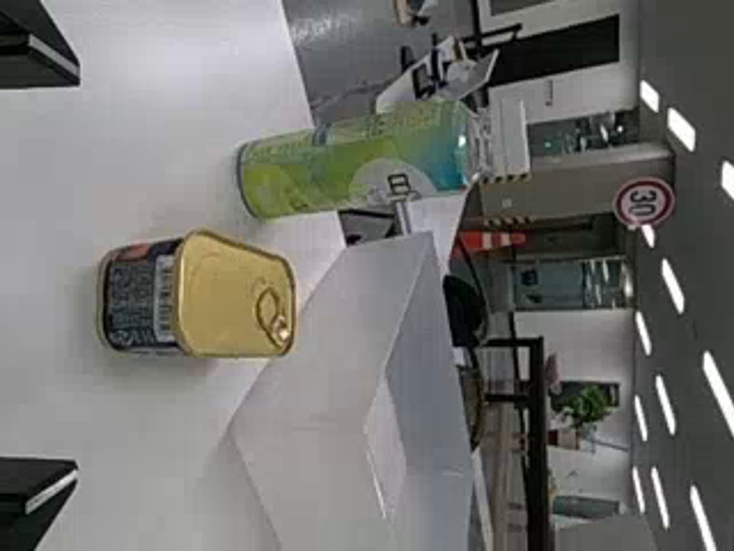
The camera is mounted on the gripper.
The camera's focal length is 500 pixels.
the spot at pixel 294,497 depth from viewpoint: 0.315 metres
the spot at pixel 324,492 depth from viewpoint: 0.303 metres
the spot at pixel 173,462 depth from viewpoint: 0.251 metres
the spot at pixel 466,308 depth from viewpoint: 1.804 metres
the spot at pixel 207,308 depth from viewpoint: 0.214 metres
